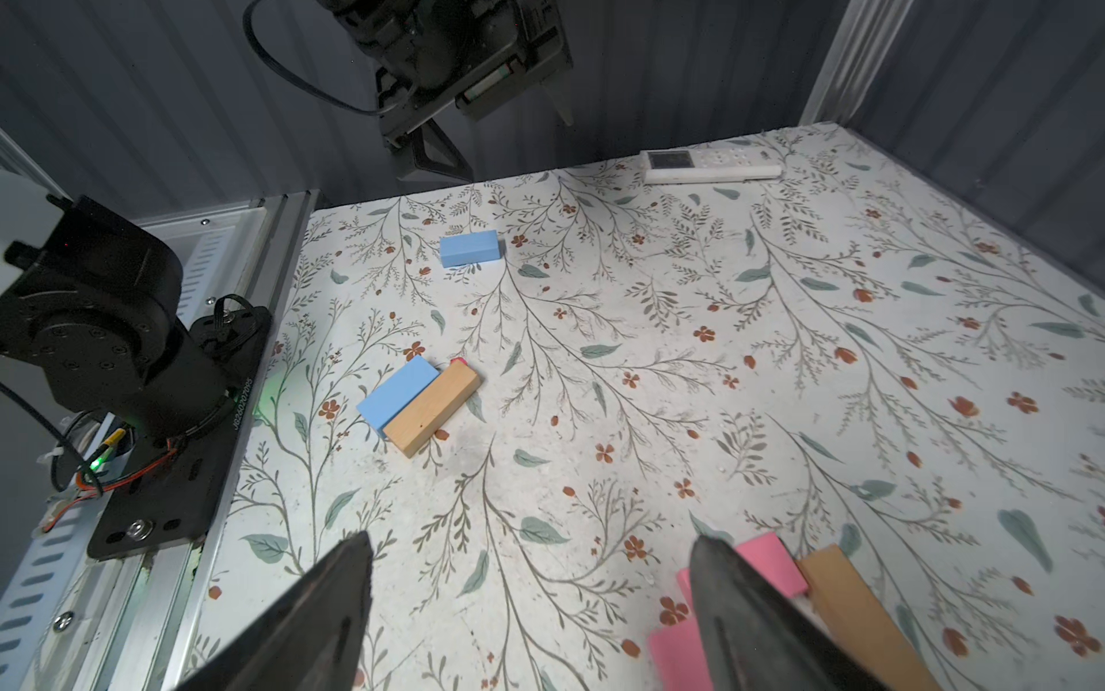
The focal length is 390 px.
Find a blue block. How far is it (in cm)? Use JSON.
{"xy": [466, 248], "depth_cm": 39.2}
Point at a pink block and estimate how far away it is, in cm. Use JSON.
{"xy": [677, 641], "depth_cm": 19.5}
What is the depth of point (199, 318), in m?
0.377
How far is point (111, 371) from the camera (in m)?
0.217
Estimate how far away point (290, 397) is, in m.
0.317
